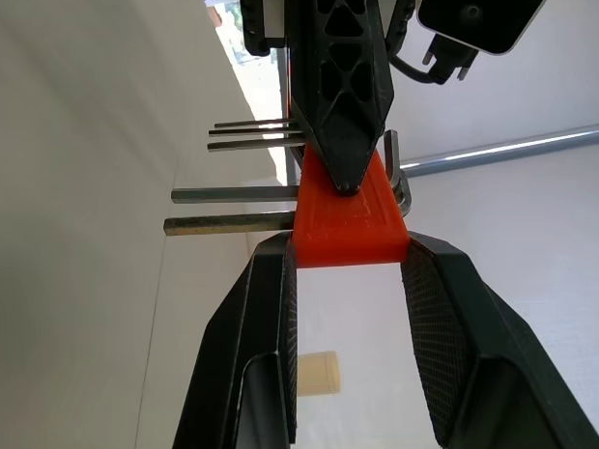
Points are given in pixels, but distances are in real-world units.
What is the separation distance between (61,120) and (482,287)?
29.7 cm

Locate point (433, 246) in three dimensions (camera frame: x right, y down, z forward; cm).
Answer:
(2.9, 0.5, 8.2)

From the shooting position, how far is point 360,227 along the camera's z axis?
9.1 cm

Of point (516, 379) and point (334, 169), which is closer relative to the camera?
point (516, 379)

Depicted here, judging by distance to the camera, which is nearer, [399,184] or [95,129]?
[399,184]

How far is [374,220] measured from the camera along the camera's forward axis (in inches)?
3.64

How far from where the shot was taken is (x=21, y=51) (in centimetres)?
24.0

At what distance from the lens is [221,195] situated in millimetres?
127

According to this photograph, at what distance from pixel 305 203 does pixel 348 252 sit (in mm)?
18

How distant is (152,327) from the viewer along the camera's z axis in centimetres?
33.6

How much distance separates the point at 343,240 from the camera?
0.088m

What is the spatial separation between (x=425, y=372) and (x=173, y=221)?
7.2 centimetres

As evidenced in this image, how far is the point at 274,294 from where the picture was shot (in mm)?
68

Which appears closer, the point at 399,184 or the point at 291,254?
the point at 291,254

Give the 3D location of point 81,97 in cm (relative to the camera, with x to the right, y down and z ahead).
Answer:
(-17.0, -10.0, 29.3)

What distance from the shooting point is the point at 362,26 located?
0.333ft

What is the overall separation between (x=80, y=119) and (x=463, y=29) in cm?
27.1
